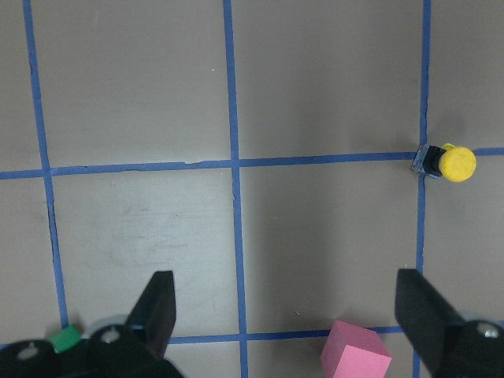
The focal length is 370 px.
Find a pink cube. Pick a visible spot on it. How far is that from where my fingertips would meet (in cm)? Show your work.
Where the fingertips would meet: at (284, 277), depth ≈ 15.9 cm
Pink cube: at (354, 353), depth ≈ 44.4 cm
Ahead = object depth − fingertip depth = 44.4 − 15.9 = 28.5 cm
Right of the fingertips ≈ 10.5 cm
Down from the fingertips ≈ 16.2 cm
Total distance = √(ahead² + right² + down²) = √(28.5² + 10.5² + 16.2²) = 34.4 cm
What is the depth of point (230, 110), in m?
0.453
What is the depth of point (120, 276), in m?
0.483
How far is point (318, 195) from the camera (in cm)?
47.1
